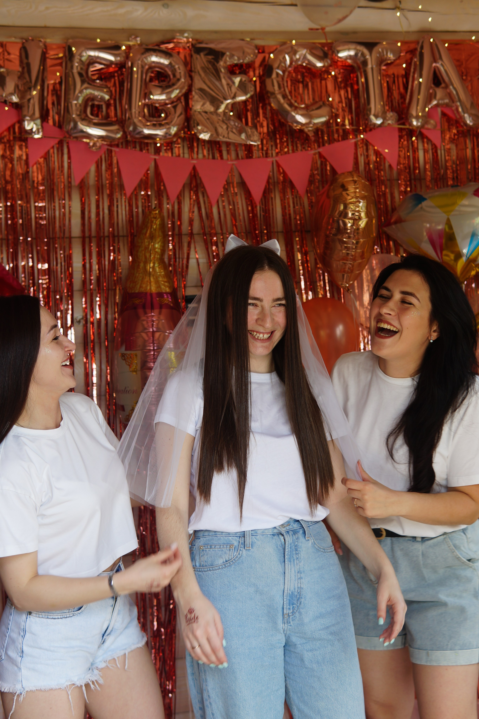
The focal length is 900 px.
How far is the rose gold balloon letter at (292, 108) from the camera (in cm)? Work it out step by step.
Edge pixels: (298, 42), (298, 128)
Real span ≈ 30.7 cm
Span in the image = 128 − 42 = 86 px
Depth = focal length × real span ÷ span in the image = 900 × 30.7 ÷ 86 = 321.3 cm
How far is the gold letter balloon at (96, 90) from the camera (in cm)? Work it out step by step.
Edge pixels: (95, 42), (91, 141)
Real span ≈ 34.5 cm
Span in the image = √((95 − 91)² + (141 − 42)²) = 99 px
Depth = focal length × real span ÷ span in the image = 900 × 34.5 ÷ 99 = 313.6 cm
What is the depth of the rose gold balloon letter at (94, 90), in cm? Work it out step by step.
Edge pixels: (95, 42), (91, 140)
Real span ≈ 34.2 cm
Span in the image = √((95 − 91)² + (140 − 42)²) = 98 px
Depth = focal length × real span ÷ span in the image = 900 × 34.2 ÷ 98 = 314.1 cm
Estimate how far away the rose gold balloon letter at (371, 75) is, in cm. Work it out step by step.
Edge pixels: (372, 42), (373, 125)
Real span ≈ 30.1 cm
Span in the image = √((373 − 372)² + (125 − 42)²) = 83 px
Depth = focal length × real span ÷ span in the image = 900 × 30.1 ÷ 83 = 326.4 cm
